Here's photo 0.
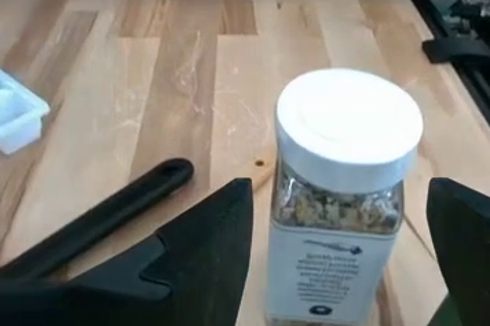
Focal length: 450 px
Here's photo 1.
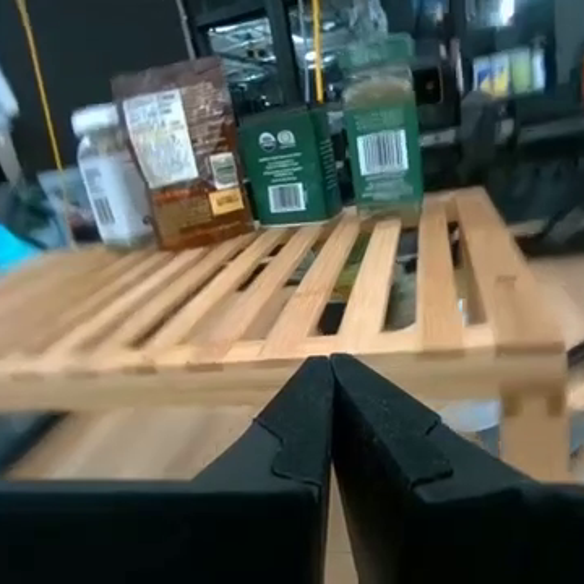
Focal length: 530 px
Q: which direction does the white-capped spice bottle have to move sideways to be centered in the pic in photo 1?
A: right
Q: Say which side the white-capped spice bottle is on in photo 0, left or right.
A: right
